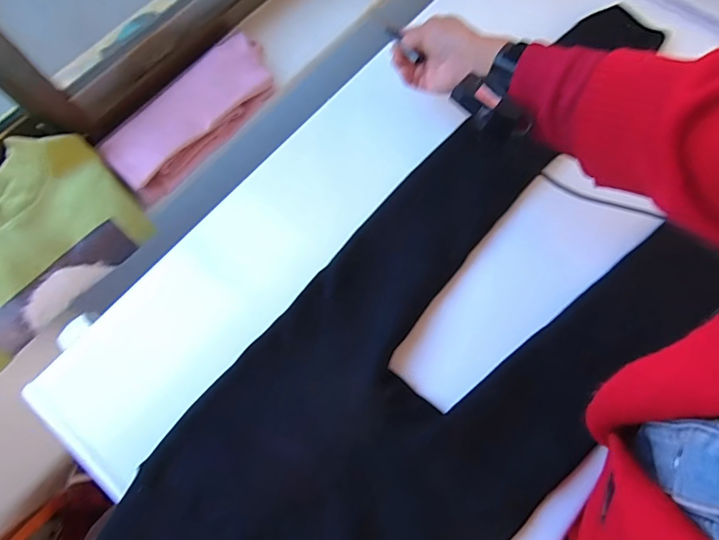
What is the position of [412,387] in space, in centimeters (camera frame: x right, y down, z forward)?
(6.1, 13.4, 49.6)

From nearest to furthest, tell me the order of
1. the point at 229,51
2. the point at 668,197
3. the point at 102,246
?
the point at 668,197 < the point at 102,246 < the point at 229,51

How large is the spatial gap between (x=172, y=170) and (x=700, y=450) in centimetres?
61.3

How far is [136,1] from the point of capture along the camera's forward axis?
1936 mm

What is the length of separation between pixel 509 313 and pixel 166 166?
48.4 centimetres

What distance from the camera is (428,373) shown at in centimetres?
50.4

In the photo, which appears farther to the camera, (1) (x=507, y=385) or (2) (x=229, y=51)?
(2) (x=229, y=51)

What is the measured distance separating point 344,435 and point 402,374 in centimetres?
9.3

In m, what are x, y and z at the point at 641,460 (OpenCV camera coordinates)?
(0.210, 0.141, 0.324)

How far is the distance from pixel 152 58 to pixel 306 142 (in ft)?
0.793

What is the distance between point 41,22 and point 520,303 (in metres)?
2.383

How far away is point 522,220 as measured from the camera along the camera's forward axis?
55.1 centimetres

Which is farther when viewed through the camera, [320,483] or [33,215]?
[33,215]

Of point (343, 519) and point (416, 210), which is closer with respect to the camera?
point (343, 519)

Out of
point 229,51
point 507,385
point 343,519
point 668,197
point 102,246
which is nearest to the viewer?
point 668,197

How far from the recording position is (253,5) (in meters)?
0.683

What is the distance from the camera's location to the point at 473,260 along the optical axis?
552mm

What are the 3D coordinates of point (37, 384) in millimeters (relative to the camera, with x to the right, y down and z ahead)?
(-369, 132, 501)

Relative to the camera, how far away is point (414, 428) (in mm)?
474

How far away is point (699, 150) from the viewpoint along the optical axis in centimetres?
31.8

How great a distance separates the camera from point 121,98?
0.602 metres

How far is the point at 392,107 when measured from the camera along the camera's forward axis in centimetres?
61.4

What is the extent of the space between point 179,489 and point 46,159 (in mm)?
431
